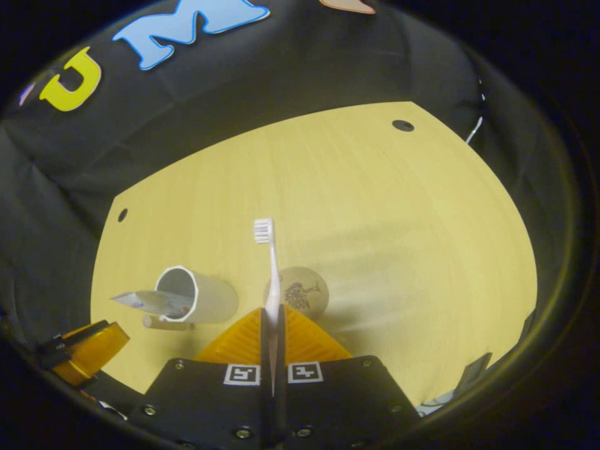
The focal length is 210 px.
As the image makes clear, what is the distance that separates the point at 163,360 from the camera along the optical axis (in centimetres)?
22.1

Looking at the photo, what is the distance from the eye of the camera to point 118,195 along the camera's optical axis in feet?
1.839

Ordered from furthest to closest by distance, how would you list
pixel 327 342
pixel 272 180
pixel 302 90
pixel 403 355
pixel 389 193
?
pixel 302 90, pixel 272 180, pixel 389 193, pixel 403 355, pixel 327 342

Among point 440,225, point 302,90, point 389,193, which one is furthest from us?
point 302,90

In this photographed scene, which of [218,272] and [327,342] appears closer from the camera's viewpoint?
[327,342]

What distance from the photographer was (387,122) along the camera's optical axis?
1.359ft

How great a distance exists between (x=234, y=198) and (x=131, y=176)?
55.6 centimetres

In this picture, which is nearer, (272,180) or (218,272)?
(218,272)

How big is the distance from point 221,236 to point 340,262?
20.9 cm

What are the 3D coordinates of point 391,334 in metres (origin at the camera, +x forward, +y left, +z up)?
(0.205, -0.125, -0.157)

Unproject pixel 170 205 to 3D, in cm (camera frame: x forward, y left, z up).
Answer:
(41.6, 31.6, 5.6)

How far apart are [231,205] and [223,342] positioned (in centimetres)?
31.9

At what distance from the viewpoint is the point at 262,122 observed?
544mm

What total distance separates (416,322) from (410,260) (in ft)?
0.329

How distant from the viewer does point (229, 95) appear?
428 millimetres

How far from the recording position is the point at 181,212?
391 millimetres

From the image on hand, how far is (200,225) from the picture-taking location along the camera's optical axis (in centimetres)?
36.0

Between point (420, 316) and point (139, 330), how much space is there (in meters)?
0.513

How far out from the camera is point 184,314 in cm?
18.4

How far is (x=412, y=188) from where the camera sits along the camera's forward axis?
1.015 ft

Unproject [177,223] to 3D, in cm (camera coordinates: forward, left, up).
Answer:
(37.7, 26.5, 0.5)

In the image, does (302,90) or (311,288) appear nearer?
(311,288)

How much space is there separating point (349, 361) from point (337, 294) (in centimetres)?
18.6
